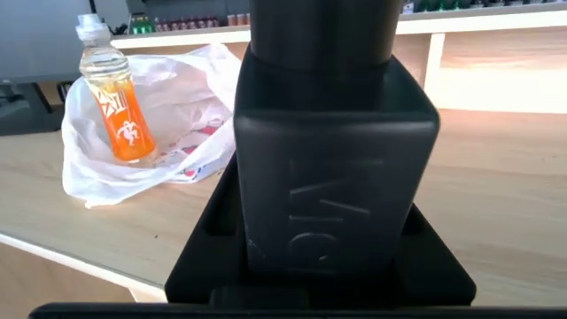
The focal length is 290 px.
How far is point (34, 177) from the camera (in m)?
0.509
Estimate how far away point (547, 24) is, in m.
0.380
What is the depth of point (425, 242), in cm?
7.7
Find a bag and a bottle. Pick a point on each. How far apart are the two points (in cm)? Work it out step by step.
Bag: pixel (183, 82), depth ≈ 57.4 cm
Bottle: pixel (103, 66), depth ≈ 41.4 cm
Gap in the image plane ≈ 6.5 cm
Depth gap = 57.4 − 41.4 = 16.0 cm
Distance = √(gap in the image plane² + depth gap²) = √(6.5² + 16.0²) = 17.3 cm
